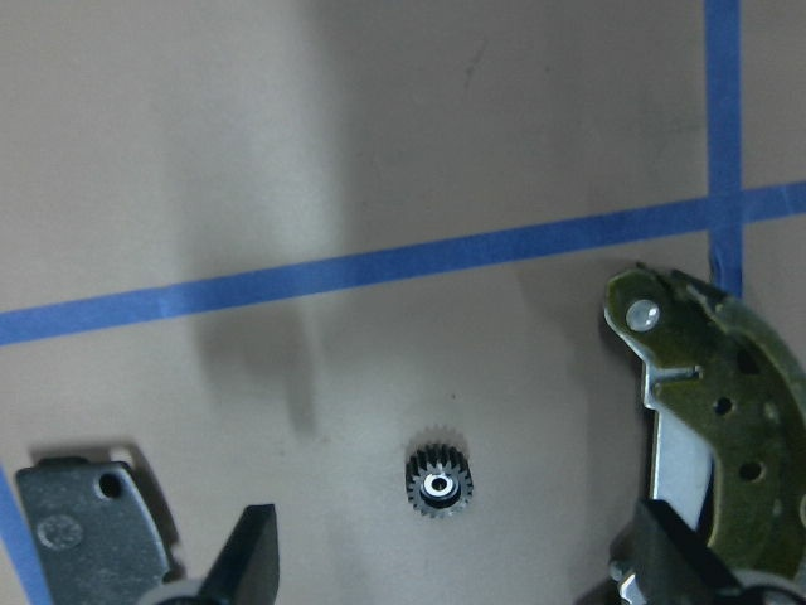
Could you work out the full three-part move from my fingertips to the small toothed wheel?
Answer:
3 millimetres left, 0 millimetres up, 28 millimetres forward.
